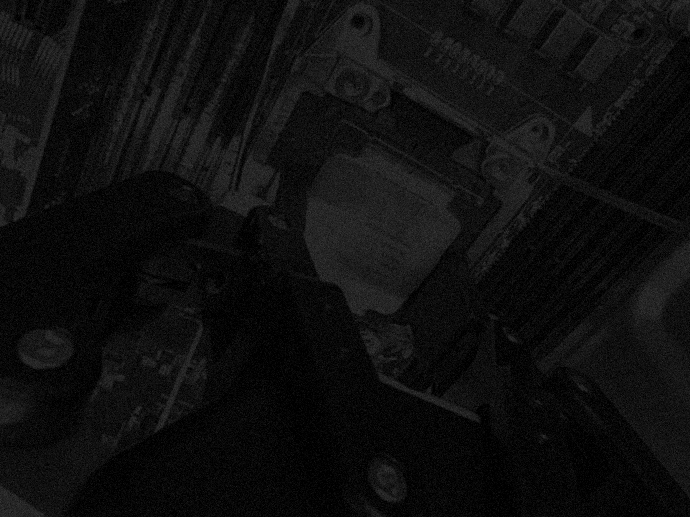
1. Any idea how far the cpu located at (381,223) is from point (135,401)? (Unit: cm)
From the cpu located at (381,223) to point (135,401) it is 12.1 cm.
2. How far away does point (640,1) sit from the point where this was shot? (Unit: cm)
The range from the camera to point (640,1) is 12.6 cm.
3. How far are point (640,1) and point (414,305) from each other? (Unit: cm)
The straight-line distance between point (640,1) and point (414,305) is 9.8 cm.
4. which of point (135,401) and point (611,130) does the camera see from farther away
Between point (611,130) and point (135,401), the one that lies farther from the camera is point (135,401).
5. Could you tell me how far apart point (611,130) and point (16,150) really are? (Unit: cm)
The distance of point (611,130) from point (16,150) is about 16.7 cm.
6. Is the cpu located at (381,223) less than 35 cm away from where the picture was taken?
Yes
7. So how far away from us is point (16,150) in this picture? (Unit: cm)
The depth at point (16,150) is 14.1 cm.
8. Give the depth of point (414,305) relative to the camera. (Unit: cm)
Point (414,305) has a depth from the camera of 15.7 cm.
